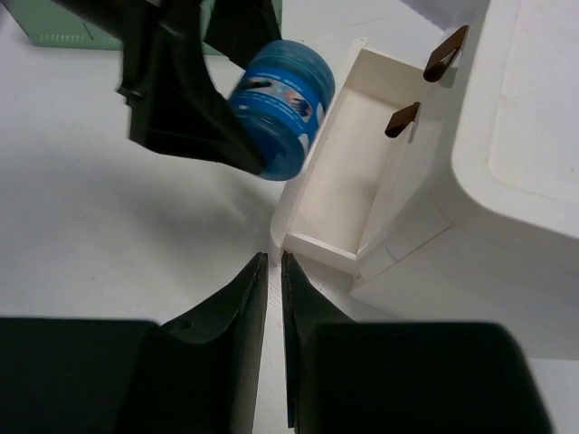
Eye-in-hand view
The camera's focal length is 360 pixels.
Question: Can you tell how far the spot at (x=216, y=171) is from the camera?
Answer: about 41.6 cm

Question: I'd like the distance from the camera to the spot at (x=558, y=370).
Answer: about 36.4 cm

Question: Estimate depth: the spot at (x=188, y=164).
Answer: about 41.7 cm

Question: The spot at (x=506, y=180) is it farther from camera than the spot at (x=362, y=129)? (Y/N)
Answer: N

